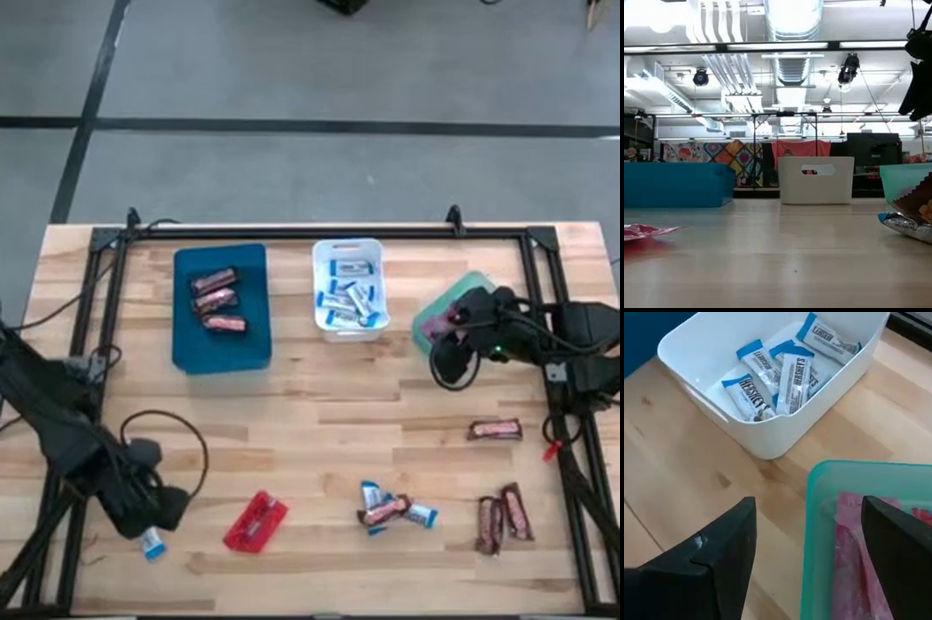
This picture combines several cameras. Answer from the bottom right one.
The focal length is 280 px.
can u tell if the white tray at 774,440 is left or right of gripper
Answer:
Going by the photo, left.
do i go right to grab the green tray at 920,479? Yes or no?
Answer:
Yes
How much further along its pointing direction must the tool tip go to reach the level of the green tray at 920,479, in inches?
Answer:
Approx. 3.9 inches.
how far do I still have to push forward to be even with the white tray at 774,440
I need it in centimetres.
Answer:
Estimated 14.2 centimetres.
